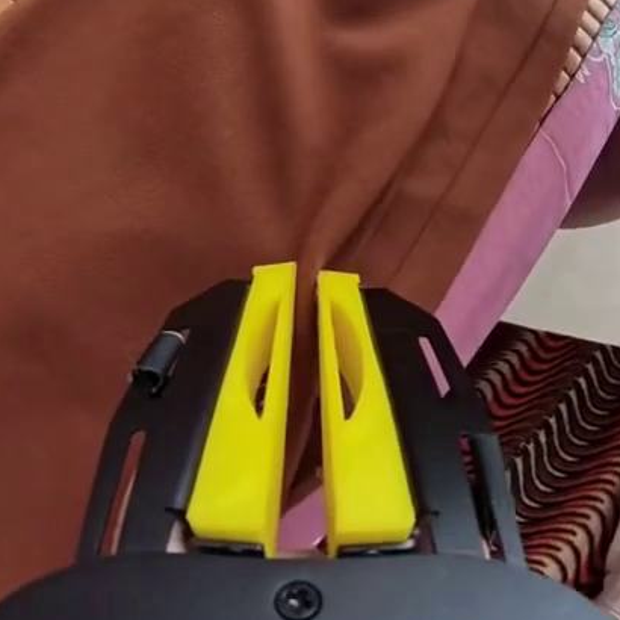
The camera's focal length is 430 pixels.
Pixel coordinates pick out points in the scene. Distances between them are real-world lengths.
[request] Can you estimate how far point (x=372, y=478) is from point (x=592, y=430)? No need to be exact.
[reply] 0.32m
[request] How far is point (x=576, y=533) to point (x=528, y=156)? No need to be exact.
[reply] 0.27m
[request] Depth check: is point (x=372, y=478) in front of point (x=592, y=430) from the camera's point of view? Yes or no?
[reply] yes
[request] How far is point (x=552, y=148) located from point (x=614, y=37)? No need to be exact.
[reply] 0.15m
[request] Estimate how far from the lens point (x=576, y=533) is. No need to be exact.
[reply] 0.26m
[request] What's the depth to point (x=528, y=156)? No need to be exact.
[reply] 0.24m
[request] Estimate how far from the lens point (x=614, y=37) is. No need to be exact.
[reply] 0.26m
